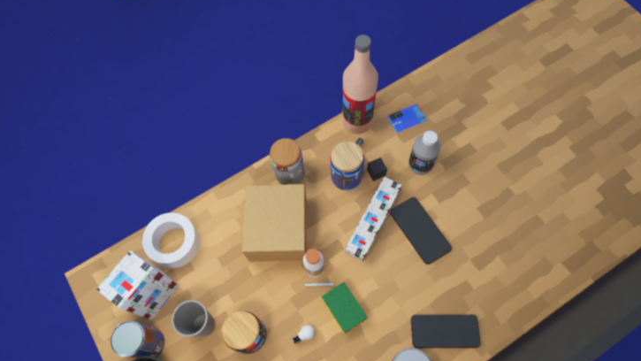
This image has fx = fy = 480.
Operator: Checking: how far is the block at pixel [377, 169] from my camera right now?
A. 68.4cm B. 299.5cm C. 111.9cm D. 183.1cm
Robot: C
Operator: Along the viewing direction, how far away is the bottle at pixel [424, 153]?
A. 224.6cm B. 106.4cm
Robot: B
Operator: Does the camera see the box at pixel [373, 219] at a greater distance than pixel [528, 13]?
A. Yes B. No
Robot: B
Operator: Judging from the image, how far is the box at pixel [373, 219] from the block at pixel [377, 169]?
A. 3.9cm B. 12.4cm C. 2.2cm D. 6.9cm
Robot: B
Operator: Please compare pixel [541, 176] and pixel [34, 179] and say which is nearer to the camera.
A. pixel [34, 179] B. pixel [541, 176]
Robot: B
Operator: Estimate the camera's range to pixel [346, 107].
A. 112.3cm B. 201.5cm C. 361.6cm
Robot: A
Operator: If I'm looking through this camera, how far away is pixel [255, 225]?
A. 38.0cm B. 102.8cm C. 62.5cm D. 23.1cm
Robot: B
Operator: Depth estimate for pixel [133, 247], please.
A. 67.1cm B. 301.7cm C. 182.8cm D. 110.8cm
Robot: D
